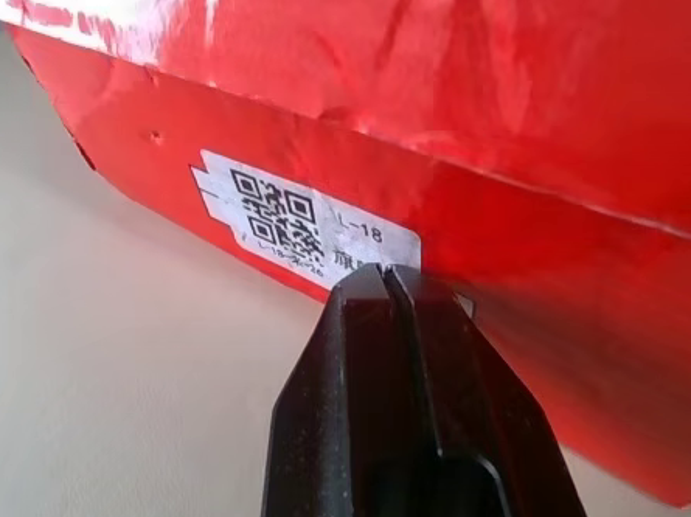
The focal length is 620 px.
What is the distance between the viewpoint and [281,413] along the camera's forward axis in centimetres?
6.8

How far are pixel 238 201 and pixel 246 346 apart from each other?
30mm

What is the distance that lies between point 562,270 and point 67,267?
4.56 inches

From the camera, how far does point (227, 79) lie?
8.1 cm

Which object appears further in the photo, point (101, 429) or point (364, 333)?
point (101, 429)

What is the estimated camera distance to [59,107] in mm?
146

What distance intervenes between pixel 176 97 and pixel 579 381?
0.260 ft

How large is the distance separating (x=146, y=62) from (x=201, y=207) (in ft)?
0.154

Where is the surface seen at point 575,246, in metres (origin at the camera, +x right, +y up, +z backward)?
(0.027, 0.001, -0.073)

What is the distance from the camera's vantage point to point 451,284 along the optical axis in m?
0.093

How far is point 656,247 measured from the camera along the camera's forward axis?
0.218 ft

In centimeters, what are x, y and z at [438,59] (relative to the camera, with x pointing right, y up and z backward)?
(1.0, 2.1, -6.5)

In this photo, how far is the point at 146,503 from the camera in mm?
110

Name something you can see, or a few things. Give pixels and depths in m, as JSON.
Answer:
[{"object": "white QR label", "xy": [303, 221], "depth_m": 0.108}]

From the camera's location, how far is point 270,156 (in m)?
0.098

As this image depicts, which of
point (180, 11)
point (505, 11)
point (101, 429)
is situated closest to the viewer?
point (505, 11)

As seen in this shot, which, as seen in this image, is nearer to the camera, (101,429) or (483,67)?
(483,67)

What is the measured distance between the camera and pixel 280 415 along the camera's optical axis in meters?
0.068
